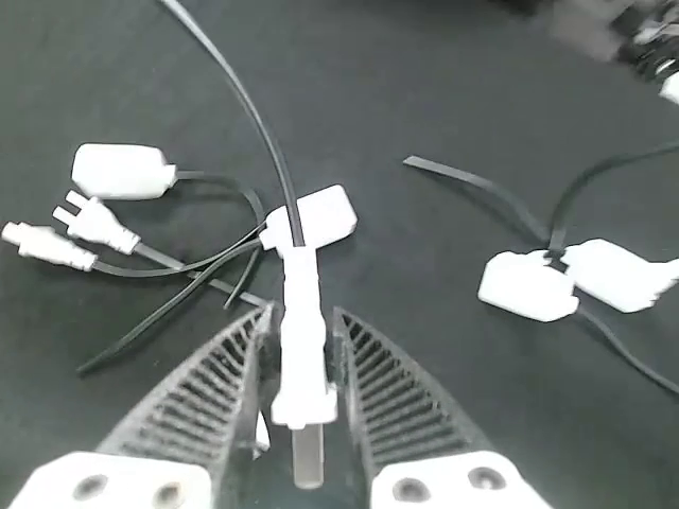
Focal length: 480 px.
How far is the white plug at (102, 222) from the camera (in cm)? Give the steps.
Physical size ≈ 5.4 cm
Endpoints: (55, 208), (135, 233)
Size in pixels = √((135 − 55)² + (233 − 208)²) = 84 px
Depth = focal length × physical size / size in pixels = 480 × 5.4 / 84 = 30.9 cm
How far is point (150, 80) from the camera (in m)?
0.338
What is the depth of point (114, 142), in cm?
32.2
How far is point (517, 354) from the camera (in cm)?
29.9
